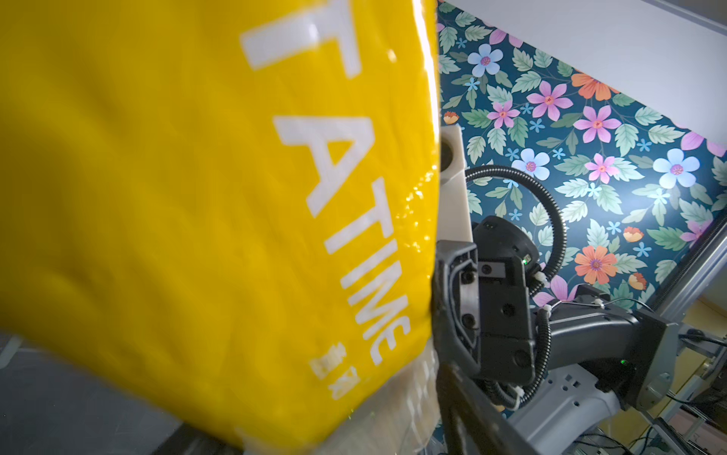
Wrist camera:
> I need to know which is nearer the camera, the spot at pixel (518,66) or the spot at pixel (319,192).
the spot at pixel (319,192)
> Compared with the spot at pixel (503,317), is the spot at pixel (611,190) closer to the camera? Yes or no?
no
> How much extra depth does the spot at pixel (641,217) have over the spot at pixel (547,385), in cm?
23.7 cm
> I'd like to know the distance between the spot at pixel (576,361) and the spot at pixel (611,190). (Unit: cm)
55.2 cm
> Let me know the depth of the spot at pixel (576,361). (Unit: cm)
28.7 cm
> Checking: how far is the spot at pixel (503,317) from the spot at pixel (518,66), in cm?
78.7 cm
